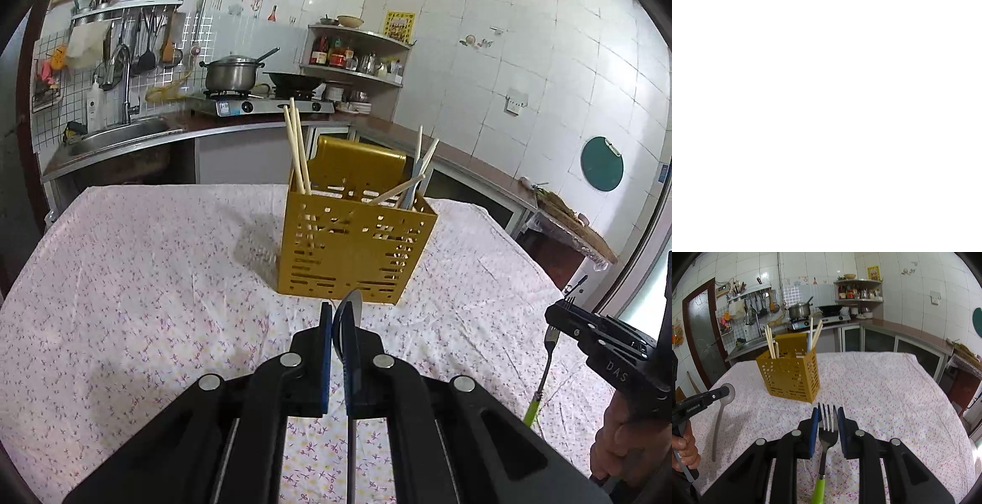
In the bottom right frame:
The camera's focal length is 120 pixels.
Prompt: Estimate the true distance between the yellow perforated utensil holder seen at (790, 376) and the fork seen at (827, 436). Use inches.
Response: That's roughly 7.9 inches.

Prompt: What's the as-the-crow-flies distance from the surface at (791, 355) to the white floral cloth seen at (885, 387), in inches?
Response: Close to 11.6 inches.

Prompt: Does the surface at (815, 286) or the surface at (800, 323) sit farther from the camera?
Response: The surface at (815, 286).

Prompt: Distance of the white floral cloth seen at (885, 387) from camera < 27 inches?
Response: Yes

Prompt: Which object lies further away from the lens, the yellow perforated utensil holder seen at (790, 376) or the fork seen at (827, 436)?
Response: Farther: the yellow perforated utensil holder

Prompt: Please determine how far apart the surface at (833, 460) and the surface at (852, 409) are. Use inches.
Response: Approximately 5.3 inches.

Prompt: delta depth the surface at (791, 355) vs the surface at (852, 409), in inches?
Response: The surface at (791, 355) sits 2.1 inches further back.

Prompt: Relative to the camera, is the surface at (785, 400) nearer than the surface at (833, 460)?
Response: No

